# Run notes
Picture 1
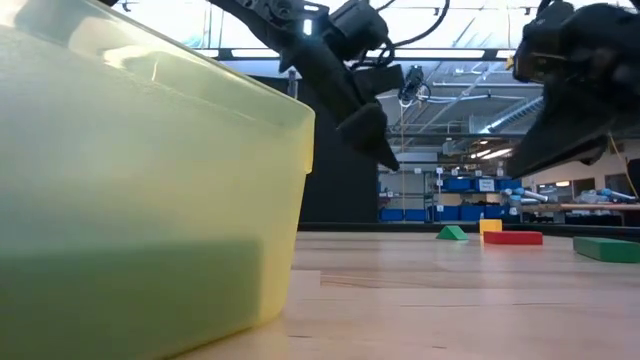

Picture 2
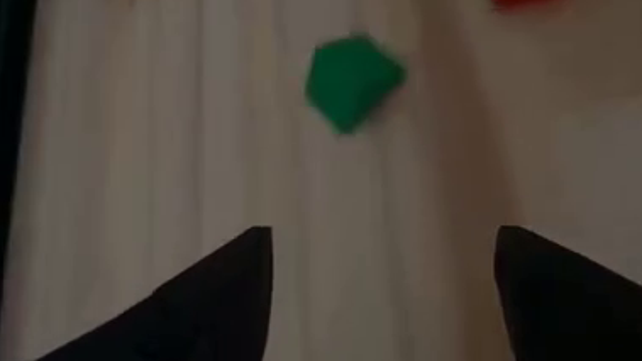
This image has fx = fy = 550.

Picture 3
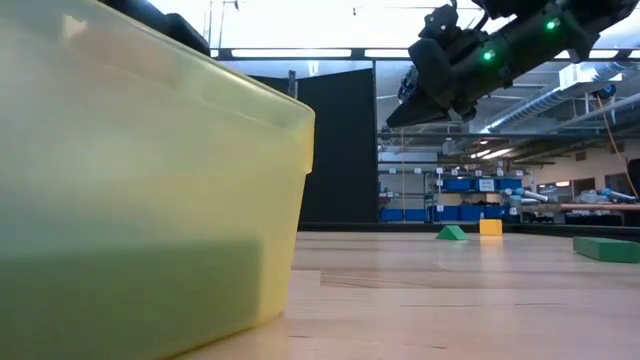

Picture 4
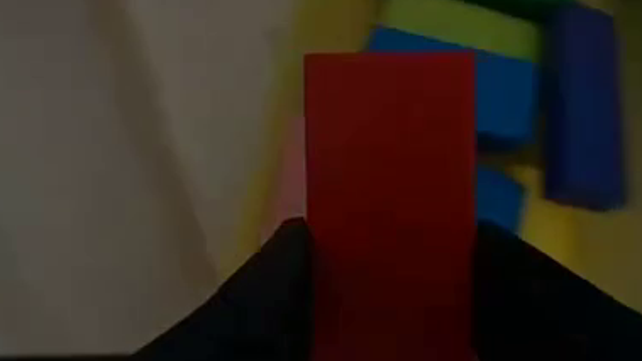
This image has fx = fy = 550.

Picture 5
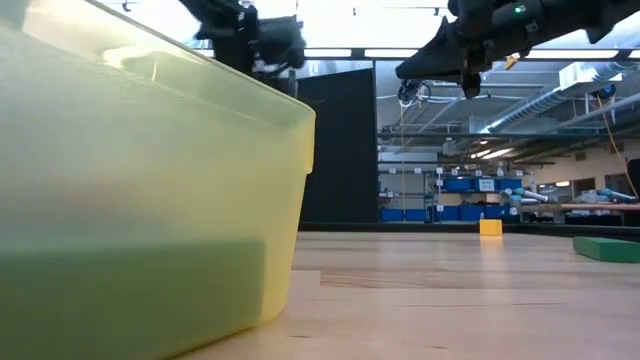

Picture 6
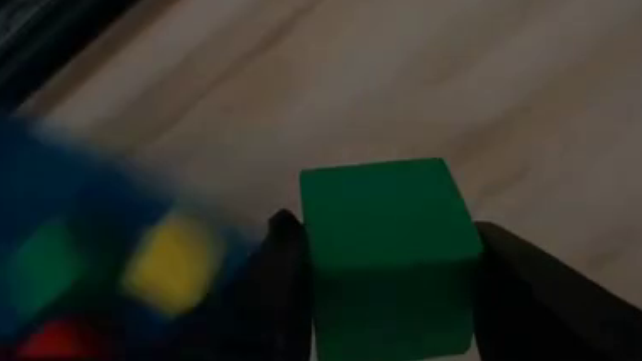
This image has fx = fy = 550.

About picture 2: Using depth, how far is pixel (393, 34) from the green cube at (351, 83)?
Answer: approx. 3.1 centimetres
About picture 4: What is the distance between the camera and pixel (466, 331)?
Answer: approx. 9.2 centimetres
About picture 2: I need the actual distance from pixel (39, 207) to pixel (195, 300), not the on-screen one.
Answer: approx. 28.2 centimetres
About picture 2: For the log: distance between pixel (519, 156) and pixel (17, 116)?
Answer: approx. 29.8 centimetres
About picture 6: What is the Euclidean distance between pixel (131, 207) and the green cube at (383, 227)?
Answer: approx. 16.0 centimetres
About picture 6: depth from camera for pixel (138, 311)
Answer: approx. 24.1 centimetres
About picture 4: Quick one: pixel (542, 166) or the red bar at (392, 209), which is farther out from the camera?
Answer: pixel (542, 166)
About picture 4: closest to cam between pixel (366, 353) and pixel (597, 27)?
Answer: pixel (366, 353)
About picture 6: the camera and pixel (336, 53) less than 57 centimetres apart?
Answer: yep
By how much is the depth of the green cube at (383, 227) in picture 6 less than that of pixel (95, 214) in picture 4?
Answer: 10.4 centimetres
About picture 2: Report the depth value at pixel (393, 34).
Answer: approx. 24.2 centimetres
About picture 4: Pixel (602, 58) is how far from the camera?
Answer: approx. 19.2 centimetres
